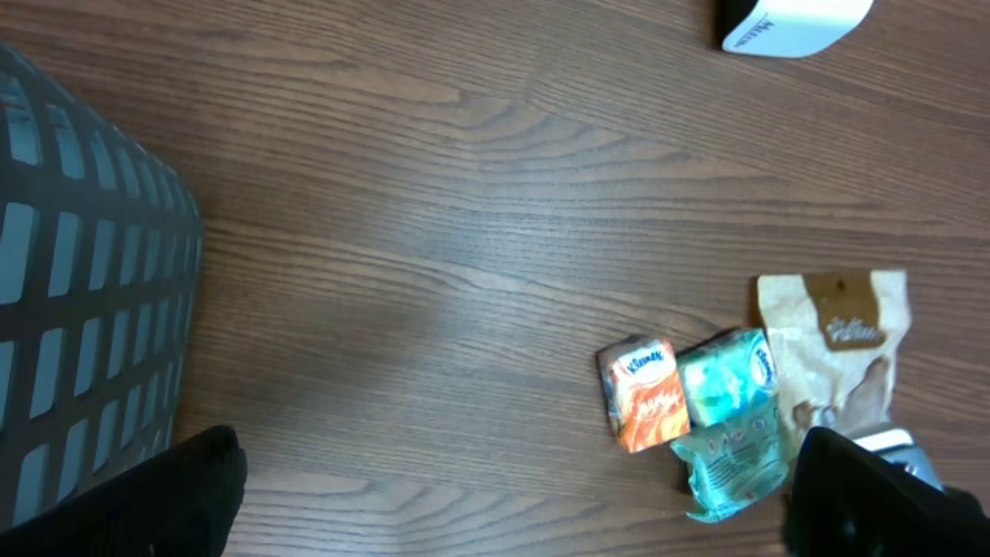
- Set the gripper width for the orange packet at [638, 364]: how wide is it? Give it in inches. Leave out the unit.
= 2
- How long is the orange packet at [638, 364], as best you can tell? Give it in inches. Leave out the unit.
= 3
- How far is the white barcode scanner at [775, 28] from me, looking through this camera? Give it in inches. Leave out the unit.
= 14
